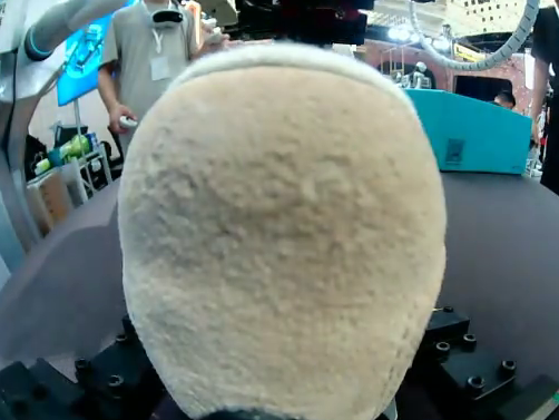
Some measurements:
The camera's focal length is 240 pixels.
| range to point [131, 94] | 67.3 cm |
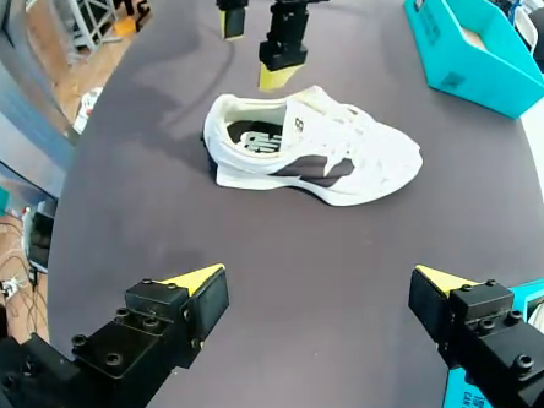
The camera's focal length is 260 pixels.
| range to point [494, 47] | 43.3 cm |
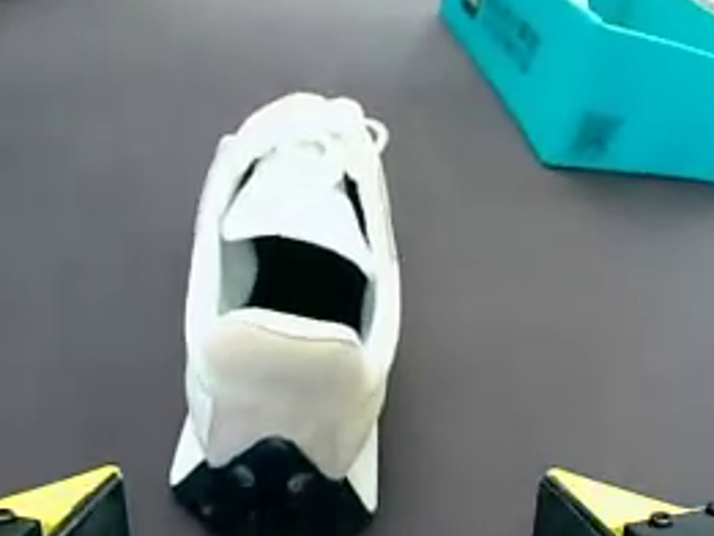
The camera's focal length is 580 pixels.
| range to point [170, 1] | 65.6 cm |
